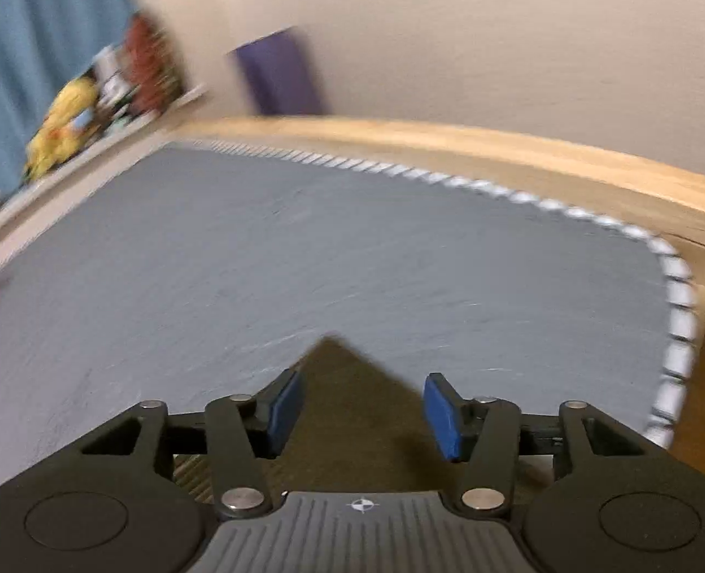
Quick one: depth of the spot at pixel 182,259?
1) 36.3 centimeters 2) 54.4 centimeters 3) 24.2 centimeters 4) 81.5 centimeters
2)

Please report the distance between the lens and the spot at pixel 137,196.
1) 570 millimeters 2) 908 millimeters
2)

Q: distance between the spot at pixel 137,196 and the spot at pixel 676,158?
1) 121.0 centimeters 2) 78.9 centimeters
1)

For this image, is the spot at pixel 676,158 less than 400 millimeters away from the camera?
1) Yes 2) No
2)

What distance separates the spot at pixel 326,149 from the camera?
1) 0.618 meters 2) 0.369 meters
1)

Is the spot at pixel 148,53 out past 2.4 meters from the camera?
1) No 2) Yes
1)

